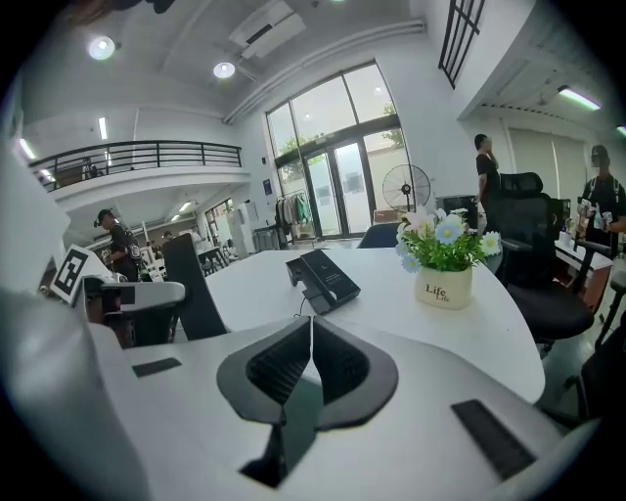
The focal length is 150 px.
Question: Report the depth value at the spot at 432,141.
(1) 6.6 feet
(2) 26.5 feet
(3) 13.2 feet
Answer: 1

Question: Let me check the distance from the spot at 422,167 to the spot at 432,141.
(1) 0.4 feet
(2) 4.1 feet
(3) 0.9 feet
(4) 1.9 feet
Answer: 4

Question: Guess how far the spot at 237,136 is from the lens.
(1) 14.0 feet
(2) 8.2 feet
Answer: 1

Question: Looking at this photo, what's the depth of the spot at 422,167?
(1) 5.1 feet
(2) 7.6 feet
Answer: 2

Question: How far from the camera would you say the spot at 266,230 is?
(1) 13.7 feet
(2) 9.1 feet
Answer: 1

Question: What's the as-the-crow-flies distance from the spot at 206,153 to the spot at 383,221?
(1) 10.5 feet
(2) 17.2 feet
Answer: 2

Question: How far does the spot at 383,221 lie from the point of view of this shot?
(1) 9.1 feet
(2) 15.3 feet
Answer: 1

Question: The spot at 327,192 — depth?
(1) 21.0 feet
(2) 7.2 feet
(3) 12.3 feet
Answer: 3

